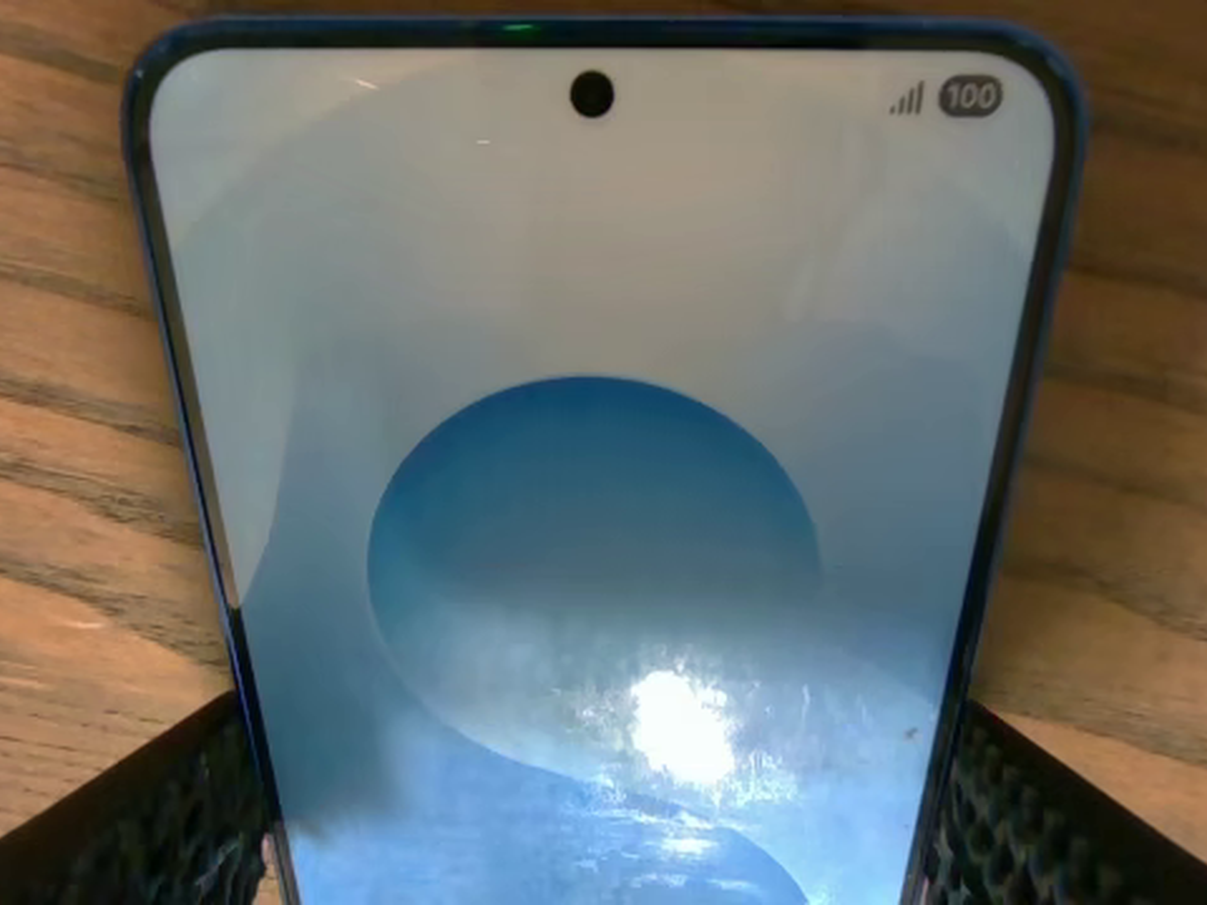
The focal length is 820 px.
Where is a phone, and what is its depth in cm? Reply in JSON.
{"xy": [604, 275], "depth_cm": 6.7}
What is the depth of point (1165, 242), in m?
0.075
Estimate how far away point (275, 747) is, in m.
0.087
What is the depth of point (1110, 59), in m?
0.069
